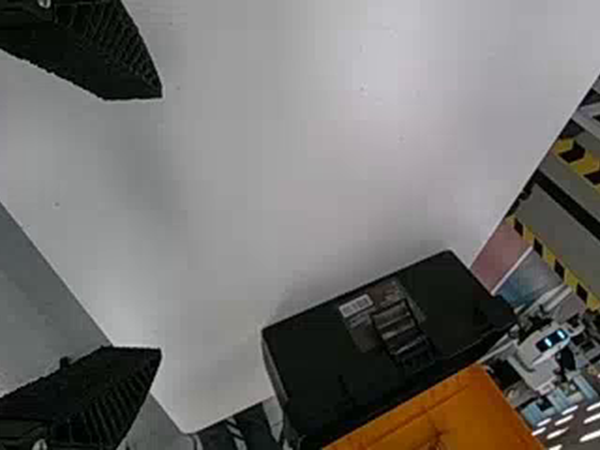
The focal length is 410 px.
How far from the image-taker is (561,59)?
40.2 cm

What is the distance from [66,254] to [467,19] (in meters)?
0.357

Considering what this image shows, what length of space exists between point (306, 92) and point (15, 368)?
6.123 feet

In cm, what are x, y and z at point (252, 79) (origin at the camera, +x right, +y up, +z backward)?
(-3.1, 9.6, -26.9)

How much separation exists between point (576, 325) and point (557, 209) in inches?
272.22

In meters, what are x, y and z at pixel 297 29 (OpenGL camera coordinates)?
(-0.002, 0.124, -0.255)

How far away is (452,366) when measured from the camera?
0.678m

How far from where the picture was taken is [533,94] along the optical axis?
1.404ft

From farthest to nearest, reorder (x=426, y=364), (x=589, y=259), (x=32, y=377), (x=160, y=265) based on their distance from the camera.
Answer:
(x=589, y=259) > (x=32, y=377) > (x=426, y=364) > (x=160, y=265)

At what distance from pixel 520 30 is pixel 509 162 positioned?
21.6cm

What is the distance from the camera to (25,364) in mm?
1642

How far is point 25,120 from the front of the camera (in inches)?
8.96

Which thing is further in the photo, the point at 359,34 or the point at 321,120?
the point at 321,120

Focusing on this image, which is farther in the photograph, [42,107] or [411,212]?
[411,212]

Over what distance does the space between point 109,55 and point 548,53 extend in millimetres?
409

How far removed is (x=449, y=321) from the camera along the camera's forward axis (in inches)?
22.01

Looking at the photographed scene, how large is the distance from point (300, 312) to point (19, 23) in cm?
50.1

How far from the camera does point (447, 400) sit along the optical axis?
27.52 inches

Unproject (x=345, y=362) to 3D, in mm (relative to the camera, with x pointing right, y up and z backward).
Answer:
(60, -178, -522)

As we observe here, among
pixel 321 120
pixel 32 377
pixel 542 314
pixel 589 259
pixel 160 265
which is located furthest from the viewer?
pixel 542 314

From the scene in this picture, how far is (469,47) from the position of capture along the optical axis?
33.3cm

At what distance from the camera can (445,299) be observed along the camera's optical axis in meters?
0.584

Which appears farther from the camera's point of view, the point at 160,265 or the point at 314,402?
the point at 314,402
